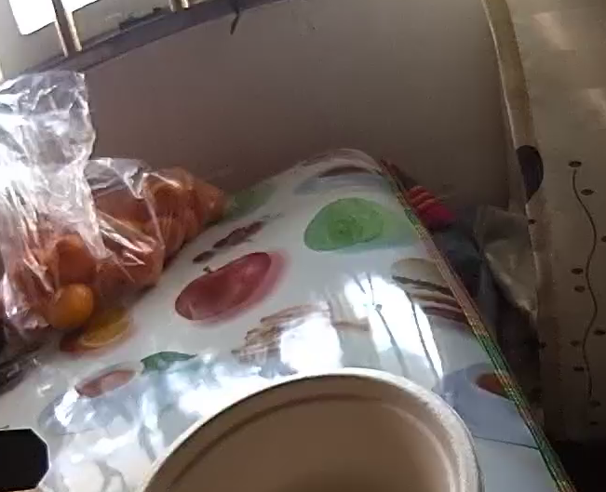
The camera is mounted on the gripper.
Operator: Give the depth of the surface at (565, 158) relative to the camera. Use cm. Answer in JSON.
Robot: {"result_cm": 39.4}
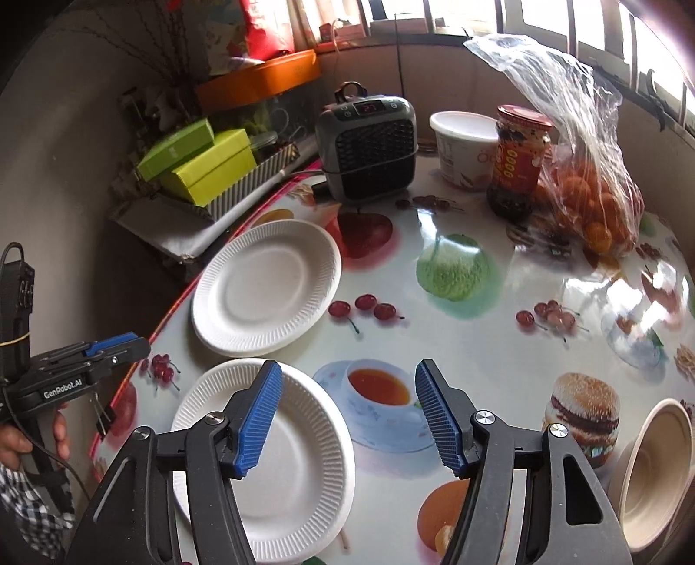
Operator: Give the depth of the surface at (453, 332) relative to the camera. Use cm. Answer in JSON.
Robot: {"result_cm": 21.4}
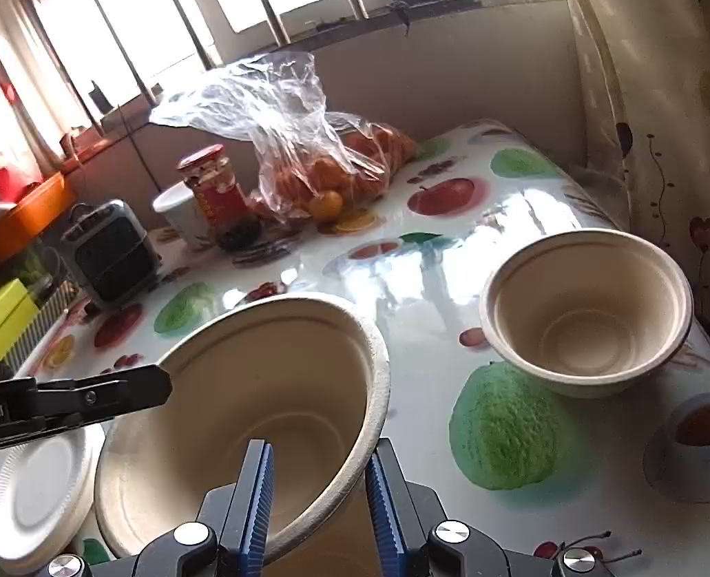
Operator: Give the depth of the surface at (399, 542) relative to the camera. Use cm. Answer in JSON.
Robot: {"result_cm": 7.3}
